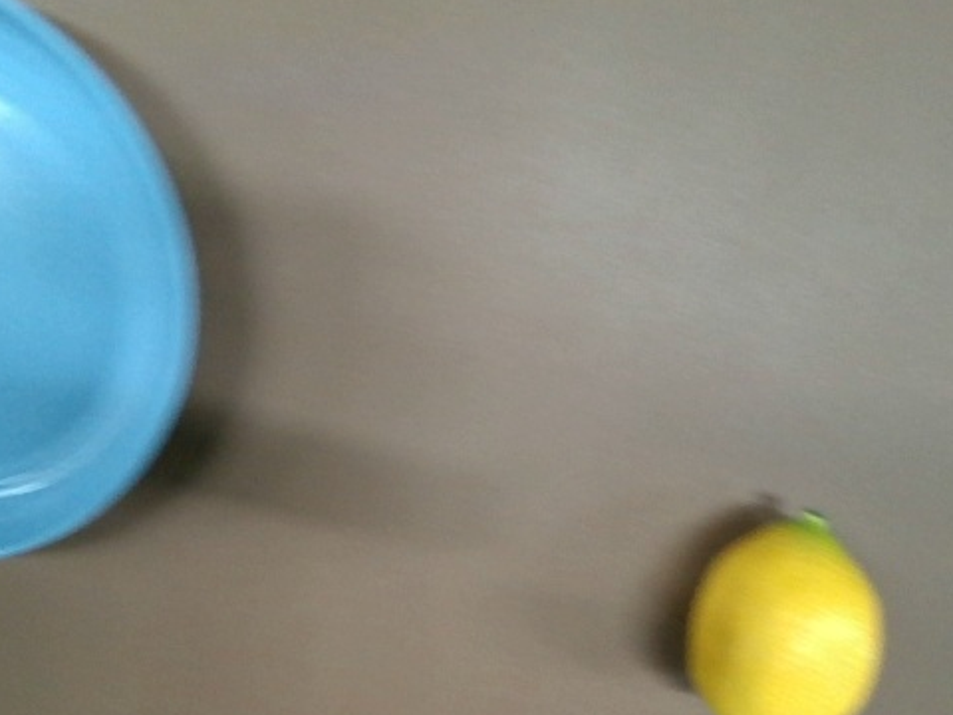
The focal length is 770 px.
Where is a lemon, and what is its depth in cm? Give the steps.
Location: (787, 634)
Opposite edges: (702, 697), (866, 577)
Span in pixels = √((866 − 702)² + (697 − 577)²) = 203 px
Physical span ≈ 7.4 cm
Distance from the camera = focal length × physical span / span in pixels = 770 × 7.4 / 203 = 28.1 cm
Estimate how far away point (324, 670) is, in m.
0.325
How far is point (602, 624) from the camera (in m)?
0.324
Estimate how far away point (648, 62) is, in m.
0.261
